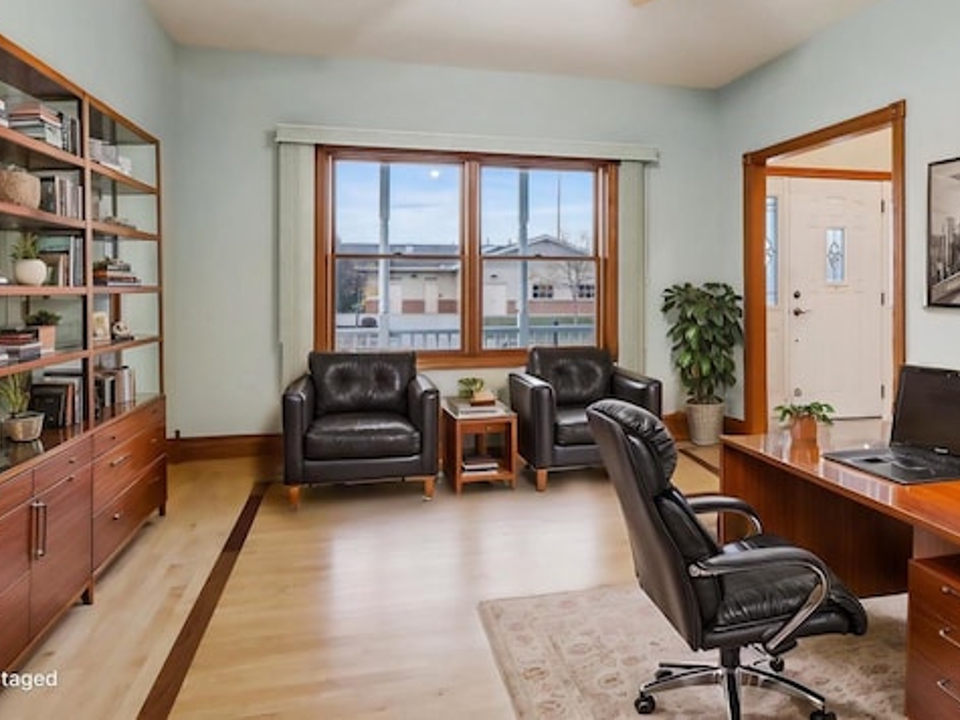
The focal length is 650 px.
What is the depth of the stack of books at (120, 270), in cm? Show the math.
Opposite edges: (93, 279), (141, 279)
Physical size ~ 23.1 cm
Size in the image = 141 - 93 = 48 px
Depth = focal length * physical size / size in the image = 650 * 23.1 / 48 = 312.8 cm
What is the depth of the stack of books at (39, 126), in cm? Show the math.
Opposite edges: (9, 110), (62, 129)
Physical size ~ 20.8 cm
Size in the image = sqrt((62 - 9)**2 + (129 - 110)**2) = 56 px
Depth = focal length * physical size / size in the image = 650 * 20.8 / 56 = 241.4 cm
